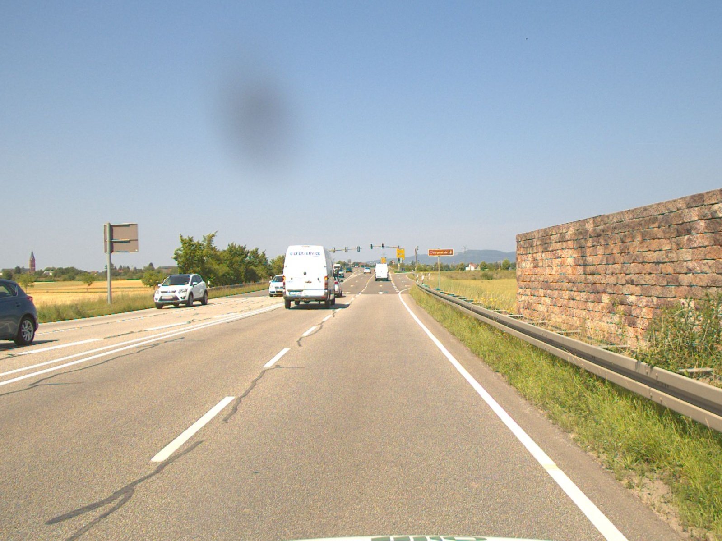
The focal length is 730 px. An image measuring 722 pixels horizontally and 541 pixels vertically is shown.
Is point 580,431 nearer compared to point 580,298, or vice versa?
point 580,431

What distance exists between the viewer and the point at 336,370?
456 inches

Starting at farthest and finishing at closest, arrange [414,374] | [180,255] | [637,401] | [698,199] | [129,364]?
[180,255] → [129,364] → [414,374] → [698,199] → [637,401]

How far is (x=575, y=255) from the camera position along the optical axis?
13.5 metres

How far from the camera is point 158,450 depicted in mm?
6479

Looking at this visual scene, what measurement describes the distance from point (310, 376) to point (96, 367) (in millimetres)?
3715

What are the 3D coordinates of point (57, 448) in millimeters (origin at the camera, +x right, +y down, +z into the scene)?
(-2685, 1508, 6590)

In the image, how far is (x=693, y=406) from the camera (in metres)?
5.42

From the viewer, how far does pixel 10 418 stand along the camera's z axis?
796 centimetres

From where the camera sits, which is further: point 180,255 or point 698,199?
point 180,255

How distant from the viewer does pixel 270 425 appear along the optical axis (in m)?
7.43

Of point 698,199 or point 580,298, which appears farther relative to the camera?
point 580,298

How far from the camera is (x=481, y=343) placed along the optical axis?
14758mm

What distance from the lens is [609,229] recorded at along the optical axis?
1174 centimetres

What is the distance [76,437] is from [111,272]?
143 feet

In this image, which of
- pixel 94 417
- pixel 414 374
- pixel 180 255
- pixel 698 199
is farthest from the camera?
pixel 180 255

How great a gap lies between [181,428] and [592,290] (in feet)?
25.8

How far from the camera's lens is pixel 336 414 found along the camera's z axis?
315 inches

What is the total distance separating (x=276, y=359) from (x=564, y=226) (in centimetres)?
602

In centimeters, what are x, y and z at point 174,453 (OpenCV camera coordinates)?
(-158, 148, 626)

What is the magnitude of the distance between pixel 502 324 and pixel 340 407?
6.49m

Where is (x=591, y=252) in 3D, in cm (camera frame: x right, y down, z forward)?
(402, -30, 1251)

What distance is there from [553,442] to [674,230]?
4.21 metres
